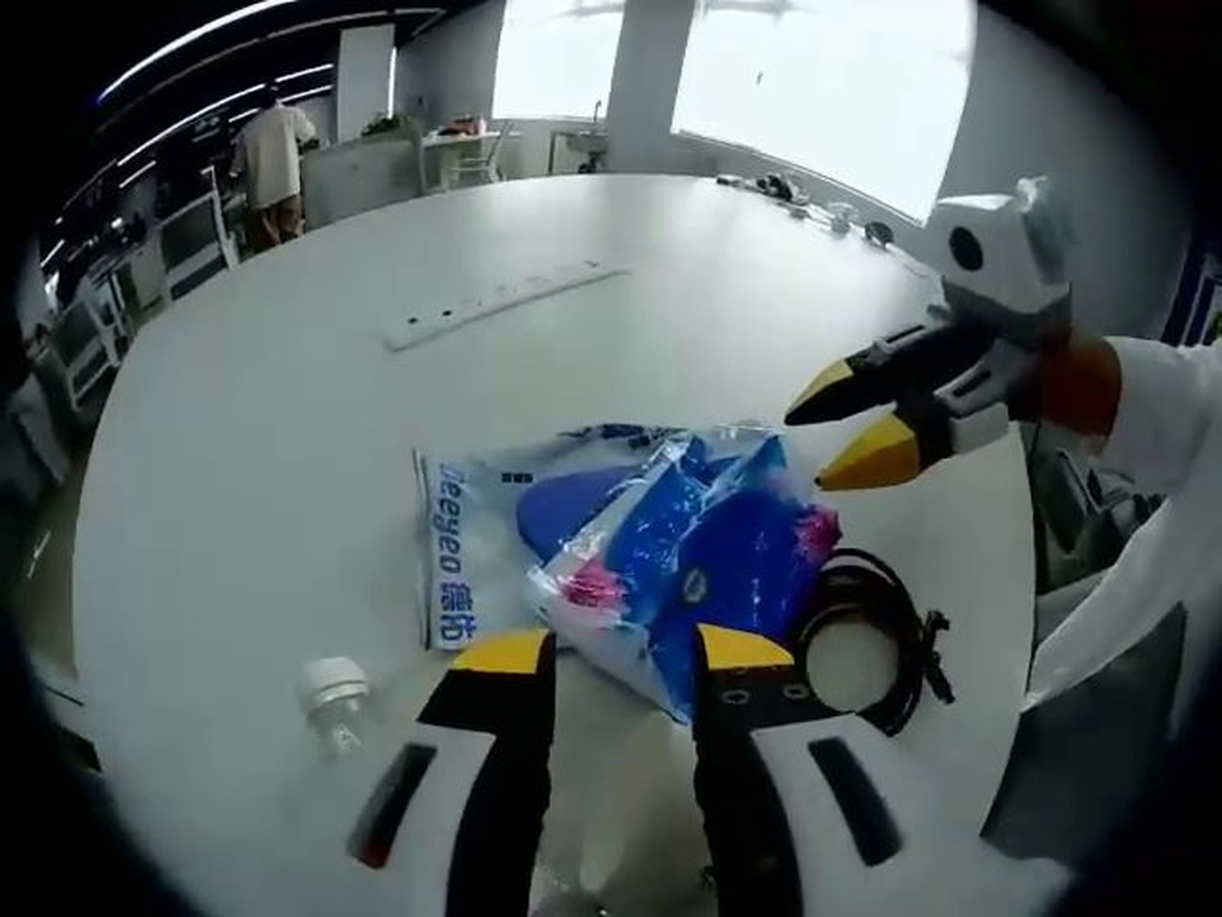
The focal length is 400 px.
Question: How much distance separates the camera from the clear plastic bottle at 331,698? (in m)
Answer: The camera is 0.094 meters from the clear plastic bottle at 331,698.

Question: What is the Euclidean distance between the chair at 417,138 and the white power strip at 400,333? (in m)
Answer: Roughly 1.274 meters in a straight line.

